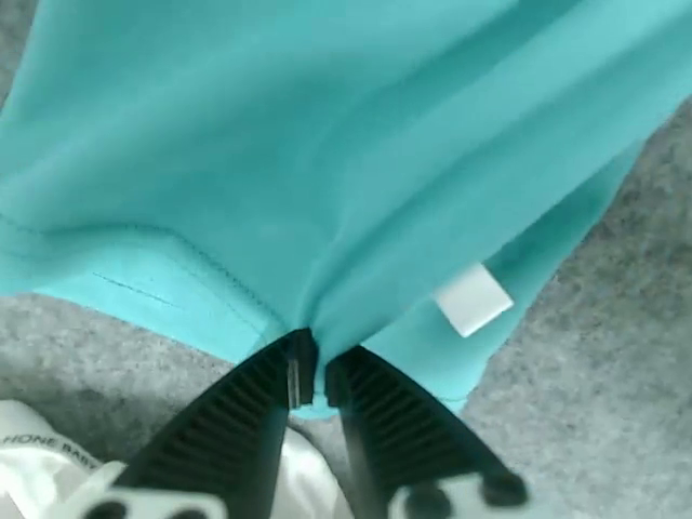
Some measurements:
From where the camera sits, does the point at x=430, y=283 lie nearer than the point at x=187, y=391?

yes

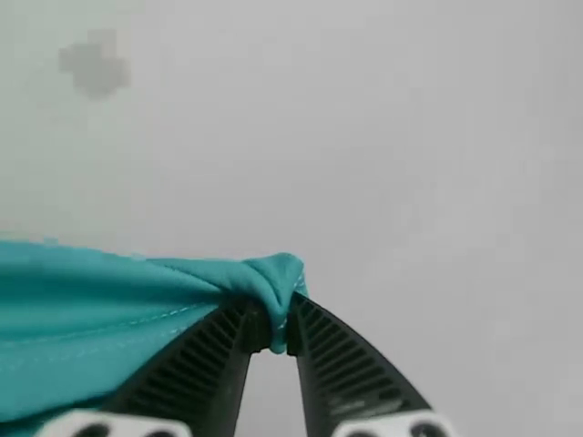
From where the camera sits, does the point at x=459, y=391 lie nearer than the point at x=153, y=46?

no

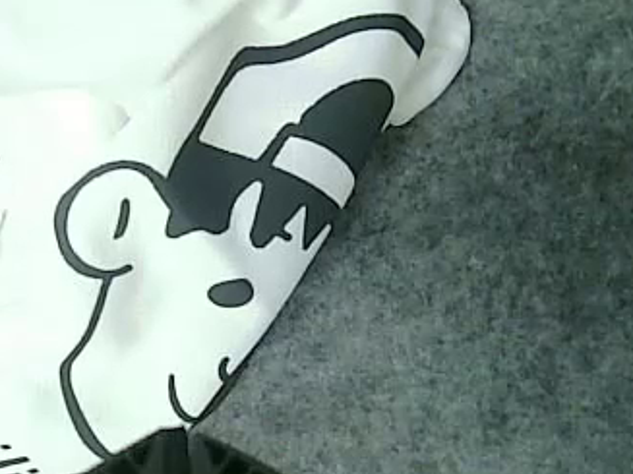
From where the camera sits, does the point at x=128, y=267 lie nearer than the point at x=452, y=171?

yes

